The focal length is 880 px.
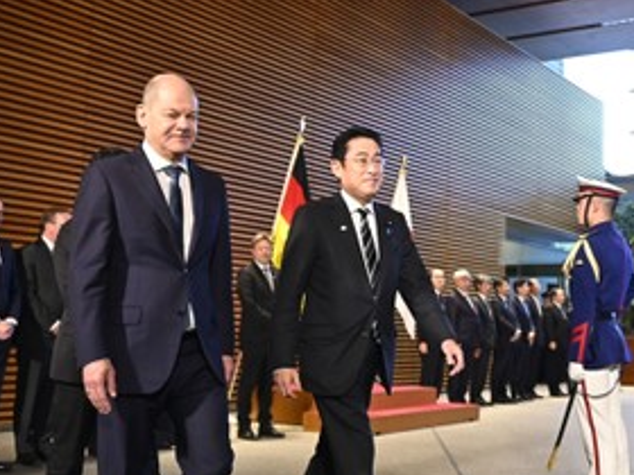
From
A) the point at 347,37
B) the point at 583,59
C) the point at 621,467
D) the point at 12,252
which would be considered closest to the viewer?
the point at 621,467

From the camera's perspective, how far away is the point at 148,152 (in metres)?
2.65

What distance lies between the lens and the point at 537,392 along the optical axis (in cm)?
1384

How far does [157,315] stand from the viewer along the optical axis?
251cm

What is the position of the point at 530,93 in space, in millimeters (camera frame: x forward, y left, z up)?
(16447, -4063, 2733)

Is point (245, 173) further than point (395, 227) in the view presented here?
Yes

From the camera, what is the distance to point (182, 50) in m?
9.23

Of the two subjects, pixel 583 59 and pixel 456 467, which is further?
pixel 583 59

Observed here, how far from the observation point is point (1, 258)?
224 inches

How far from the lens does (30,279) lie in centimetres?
599

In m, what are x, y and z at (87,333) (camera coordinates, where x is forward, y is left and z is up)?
(2.43, 0.60, -0.25)

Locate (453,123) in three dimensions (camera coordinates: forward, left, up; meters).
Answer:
(13.92, -2.19, 1.82)

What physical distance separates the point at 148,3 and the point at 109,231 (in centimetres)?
685

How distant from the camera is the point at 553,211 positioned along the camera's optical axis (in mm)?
16895

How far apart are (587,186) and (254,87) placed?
6.16 m

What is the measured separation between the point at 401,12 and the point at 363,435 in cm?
1071

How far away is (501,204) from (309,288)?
12385 mm

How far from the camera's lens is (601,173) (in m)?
18.7

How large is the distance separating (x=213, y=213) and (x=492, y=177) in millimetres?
12631

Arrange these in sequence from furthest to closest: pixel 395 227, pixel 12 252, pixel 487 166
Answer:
pixel 487 166 > pixel 12 252 > pixel 395 227

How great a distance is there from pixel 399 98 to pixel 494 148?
10.3ft

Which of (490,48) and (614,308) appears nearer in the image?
(614,308)

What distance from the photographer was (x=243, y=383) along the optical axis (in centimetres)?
763
